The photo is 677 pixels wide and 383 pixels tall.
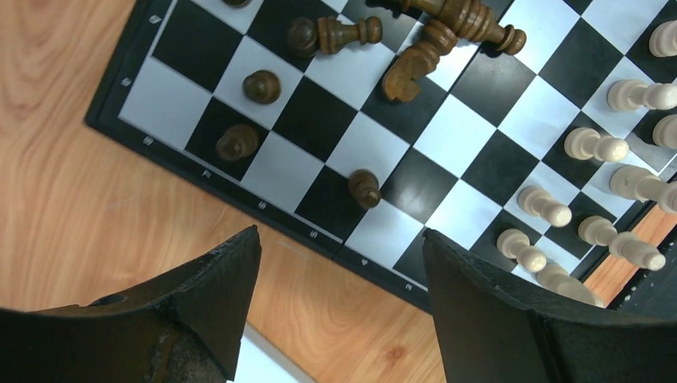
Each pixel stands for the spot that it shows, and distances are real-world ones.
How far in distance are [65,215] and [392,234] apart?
0.185 m

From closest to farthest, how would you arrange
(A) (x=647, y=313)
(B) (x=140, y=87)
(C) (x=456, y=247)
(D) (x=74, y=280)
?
(C) (x=456, y=247)
(B) (x=140, y=87)
(D) (x=74, y=280)
(A) (x=647, y=313)

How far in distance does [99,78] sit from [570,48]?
0.236 metres

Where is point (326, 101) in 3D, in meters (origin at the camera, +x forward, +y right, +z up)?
(0.169, -0.006, 0.044)

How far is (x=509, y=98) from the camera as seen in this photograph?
0.566 ft

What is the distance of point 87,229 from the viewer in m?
0.200

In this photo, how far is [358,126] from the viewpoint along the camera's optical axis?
0.570 feet

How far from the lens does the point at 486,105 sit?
17.3 centimetres

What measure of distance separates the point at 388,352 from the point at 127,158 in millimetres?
202

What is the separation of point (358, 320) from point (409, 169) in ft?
0.359

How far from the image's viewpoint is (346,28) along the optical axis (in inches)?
5.88

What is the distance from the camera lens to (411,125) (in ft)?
0.573

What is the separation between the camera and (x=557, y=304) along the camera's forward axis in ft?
0.240

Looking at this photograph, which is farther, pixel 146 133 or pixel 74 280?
pixel 74 280

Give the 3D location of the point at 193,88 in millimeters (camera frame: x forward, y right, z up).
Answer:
(165, -68, 49)

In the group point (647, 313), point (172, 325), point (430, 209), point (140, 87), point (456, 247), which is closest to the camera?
point (172, 325)

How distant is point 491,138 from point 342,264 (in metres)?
0.105

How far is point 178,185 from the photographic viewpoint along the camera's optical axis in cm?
19.5

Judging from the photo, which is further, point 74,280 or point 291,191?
point 74,280

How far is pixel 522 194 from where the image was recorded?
186mm

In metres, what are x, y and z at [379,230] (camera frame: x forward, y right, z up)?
(0.191, 0.023, -0.021)

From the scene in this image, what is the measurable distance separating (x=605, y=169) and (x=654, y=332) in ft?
0.595

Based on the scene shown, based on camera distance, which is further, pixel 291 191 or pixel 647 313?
pixel 647 313
